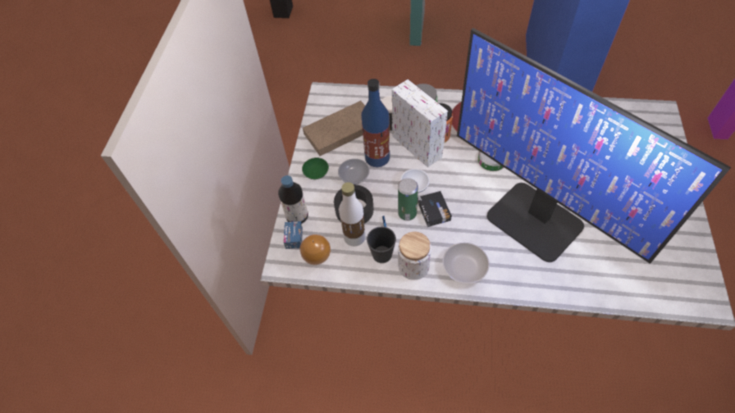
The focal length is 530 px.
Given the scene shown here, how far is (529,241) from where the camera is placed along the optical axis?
1404 mm

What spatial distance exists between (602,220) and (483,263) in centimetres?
30.3

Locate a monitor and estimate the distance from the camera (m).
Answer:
(576,158), 1.177 m

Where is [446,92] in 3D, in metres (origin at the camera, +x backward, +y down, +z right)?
(-1.739, -0.374, 0.259)

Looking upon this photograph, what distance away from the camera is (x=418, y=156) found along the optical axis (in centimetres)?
157.6

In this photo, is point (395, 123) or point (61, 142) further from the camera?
point (61, 142)

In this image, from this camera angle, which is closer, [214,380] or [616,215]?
[616,215]

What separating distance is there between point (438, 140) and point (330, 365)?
2.986 feet

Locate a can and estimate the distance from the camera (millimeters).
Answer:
(408, 199), 1379 millimeters

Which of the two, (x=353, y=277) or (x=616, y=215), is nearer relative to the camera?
(x=616, y=215)

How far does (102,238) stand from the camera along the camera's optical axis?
223.9 cm

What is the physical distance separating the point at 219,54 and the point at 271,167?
0.62 meters

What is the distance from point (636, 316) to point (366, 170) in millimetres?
799

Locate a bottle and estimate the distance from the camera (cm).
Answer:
(352, 216), 131.5 cm

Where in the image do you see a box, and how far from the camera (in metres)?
(335, 129), 1.631 metres

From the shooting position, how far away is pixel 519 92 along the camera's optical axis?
1176mm

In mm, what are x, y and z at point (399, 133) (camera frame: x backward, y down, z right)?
(-1589, -219, 97)

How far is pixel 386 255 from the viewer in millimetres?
1353

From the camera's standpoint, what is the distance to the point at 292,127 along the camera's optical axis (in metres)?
2.54

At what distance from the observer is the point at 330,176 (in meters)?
1.57

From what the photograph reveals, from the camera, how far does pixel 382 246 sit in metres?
1.42
